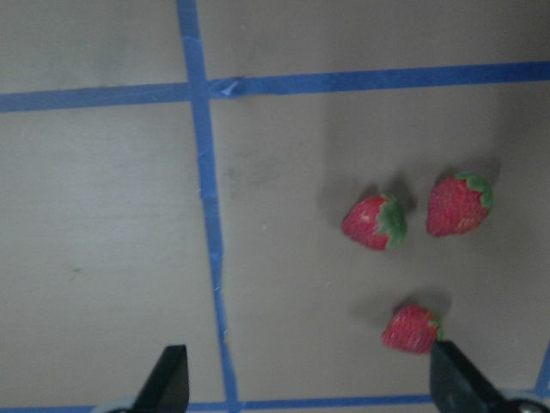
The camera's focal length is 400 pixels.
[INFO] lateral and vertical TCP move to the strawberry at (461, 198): Right: 8.4 centimeters, up: 5.7 centimeters
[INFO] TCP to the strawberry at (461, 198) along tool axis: 5.6 centimeters
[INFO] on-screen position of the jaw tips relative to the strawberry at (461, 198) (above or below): Below
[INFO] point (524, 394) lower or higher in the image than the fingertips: Lower
